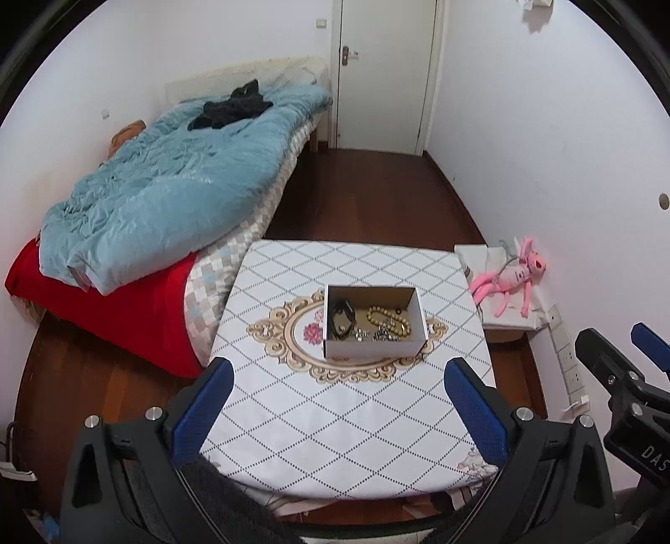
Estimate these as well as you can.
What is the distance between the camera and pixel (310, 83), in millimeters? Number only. 1584
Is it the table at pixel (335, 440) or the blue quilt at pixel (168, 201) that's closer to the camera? table
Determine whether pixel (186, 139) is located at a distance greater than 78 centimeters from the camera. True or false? True
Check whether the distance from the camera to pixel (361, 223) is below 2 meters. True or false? True
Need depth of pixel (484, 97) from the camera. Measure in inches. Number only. 40.7
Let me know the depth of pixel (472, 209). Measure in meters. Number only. 1.427
